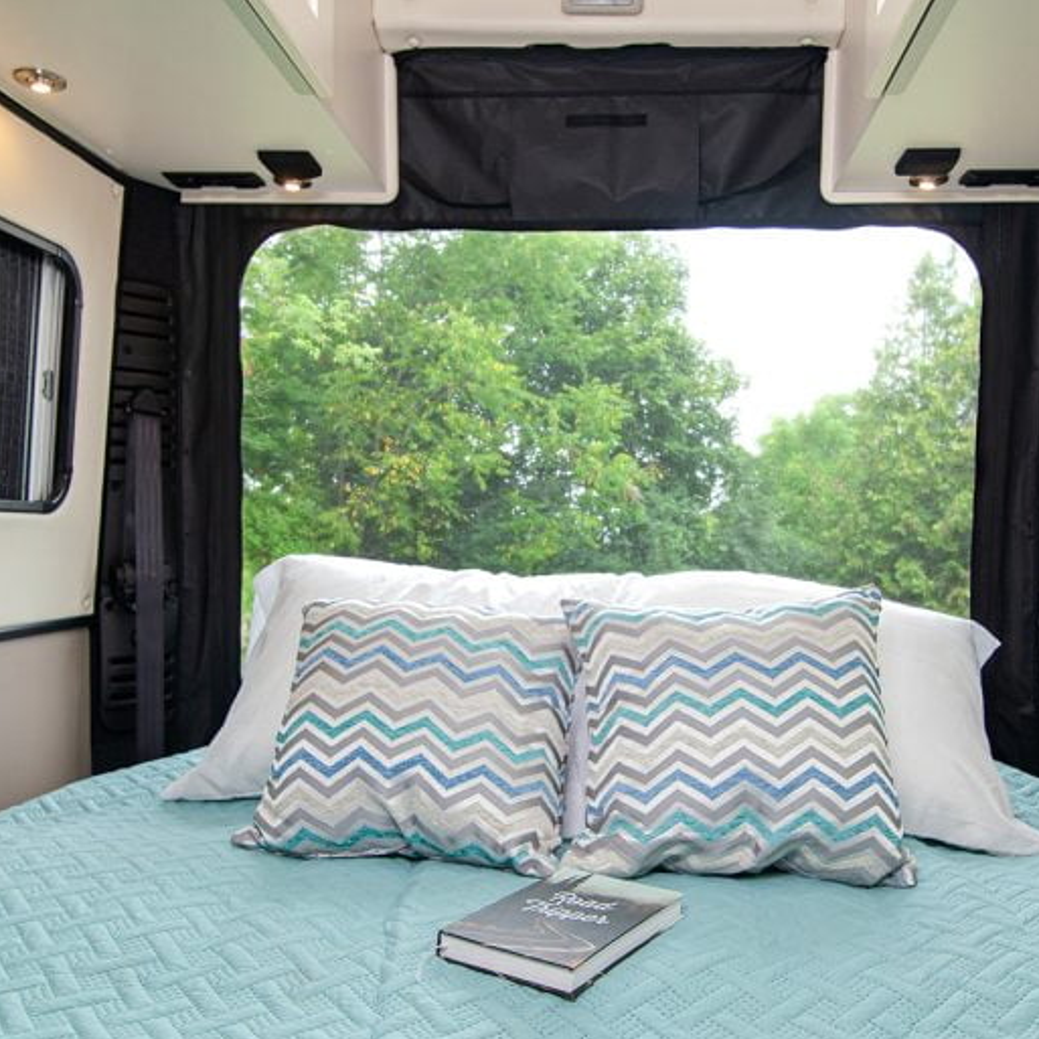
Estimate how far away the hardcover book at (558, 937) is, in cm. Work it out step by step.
Edge pixels: (436, 951), (679, 897)
Real span ≈ 30.3 cm
Apparent span = sqrt((679 - 436)^2 + (951 - 897)^2) = 249 px
Focal length ≈ 940 px
Distance = focal length * real span / apparent span = 940 * 30.3 / 249 = 114.4 cm
